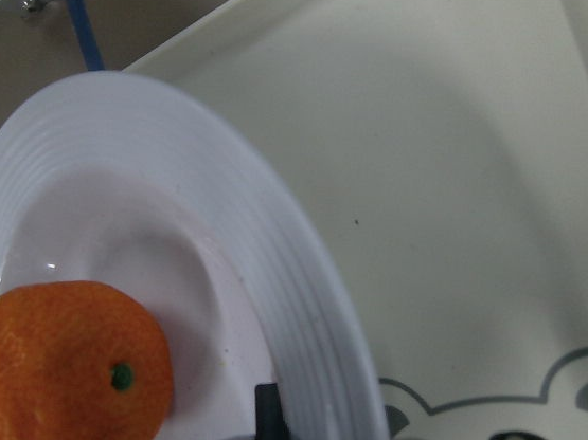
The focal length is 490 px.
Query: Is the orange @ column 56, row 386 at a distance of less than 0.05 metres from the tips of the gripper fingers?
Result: No.
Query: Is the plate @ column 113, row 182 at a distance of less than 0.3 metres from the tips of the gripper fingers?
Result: Yes.
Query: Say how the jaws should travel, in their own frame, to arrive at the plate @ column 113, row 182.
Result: 0.067 metres to the left, 0.075 metres up and 0.045 metres forward.
